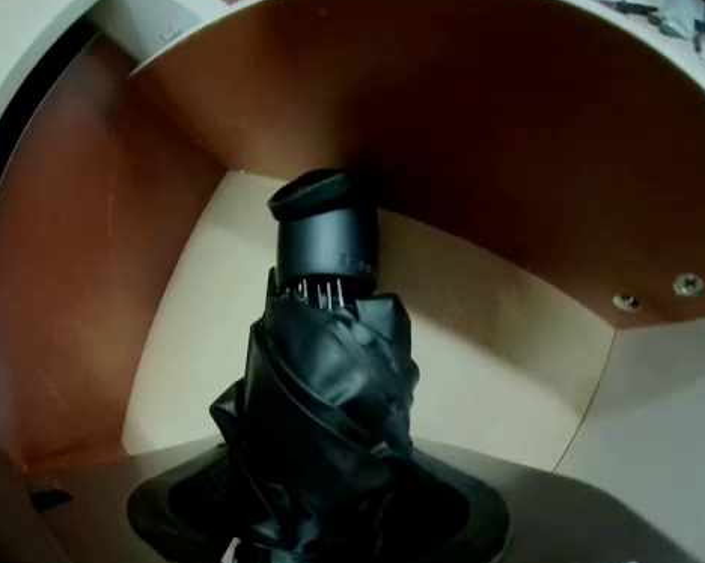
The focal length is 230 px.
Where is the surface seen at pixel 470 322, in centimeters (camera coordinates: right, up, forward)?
(5.9, -1.9, 10.7)

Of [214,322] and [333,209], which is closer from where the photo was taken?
[333,209]

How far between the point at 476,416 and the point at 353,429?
69 mm

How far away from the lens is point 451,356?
0.339ft

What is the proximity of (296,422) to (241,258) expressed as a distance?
0.107 metres

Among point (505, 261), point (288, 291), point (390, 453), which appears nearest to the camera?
point (390, 453)

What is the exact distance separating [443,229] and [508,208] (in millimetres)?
39

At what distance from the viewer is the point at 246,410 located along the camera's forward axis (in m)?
0.075

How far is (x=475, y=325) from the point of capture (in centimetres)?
10.7

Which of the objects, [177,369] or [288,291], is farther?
[177,369]

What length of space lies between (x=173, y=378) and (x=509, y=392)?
20.8 centimetres

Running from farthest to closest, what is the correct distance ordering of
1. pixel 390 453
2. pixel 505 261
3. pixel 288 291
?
1. pixel 505 261
2. pixel 288 291
3. pixel 390 453

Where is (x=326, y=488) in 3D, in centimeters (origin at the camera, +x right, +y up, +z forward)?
(-0.7, -7.2, 5.9)

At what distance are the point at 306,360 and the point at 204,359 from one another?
9.5cm

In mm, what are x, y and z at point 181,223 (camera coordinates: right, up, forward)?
(-119, 46, 135)

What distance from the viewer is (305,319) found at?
81mm

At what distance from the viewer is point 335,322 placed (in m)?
0.080

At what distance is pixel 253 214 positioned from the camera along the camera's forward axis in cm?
14.1

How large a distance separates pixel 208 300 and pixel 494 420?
0.591 feet

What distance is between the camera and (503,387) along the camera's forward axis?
0.097m

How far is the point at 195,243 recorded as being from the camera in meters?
0.144

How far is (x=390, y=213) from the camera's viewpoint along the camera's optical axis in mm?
128

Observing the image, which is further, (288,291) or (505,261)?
(505,261)
